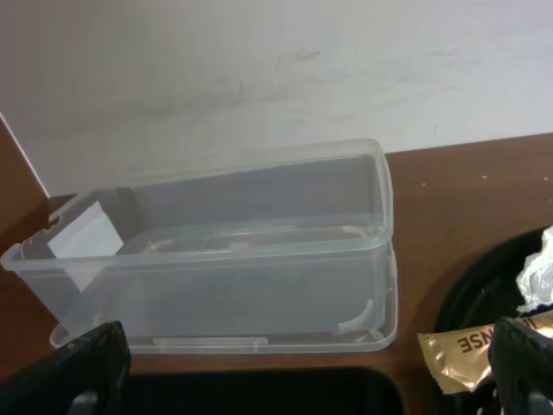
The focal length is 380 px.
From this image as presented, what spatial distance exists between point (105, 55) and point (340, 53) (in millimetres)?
344

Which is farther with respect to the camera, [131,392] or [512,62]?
[512,62]

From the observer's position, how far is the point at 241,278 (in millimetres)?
286

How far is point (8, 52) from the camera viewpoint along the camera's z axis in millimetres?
585

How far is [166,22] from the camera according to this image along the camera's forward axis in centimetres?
53.8

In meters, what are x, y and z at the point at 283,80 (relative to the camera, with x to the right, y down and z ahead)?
(0.012, -0.189, 0.558)

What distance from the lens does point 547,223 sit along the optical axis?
1.234 ft

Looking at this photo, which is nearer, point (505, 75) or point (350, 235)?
point (350, 235)

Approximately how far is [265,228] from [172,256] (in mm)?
196

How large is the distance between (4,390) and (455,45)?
59.0 centimetres

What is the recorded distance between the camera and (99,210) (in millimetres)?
431

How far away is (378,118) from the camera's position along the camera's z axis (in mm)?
570

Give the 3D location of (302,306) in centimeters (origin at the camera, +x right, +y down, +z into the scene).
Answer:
(2.2, 8.2, 31.0)

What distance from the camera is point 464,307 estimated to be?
0.30m

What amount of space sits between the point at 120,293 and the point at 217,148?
13.71 inches

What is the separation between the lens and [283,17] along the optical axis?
1.692ft

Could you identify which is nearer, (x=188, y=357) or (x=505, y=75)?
(x=188, y=357)
